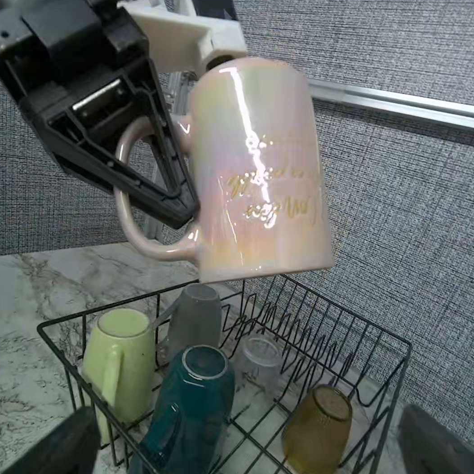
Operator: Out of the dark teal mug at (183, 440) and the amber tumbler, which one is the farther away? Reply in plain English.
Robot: The amber tumbler is farther.
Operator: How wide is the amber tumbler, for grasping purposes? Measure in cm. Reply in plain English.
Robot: roughly 6.7cm
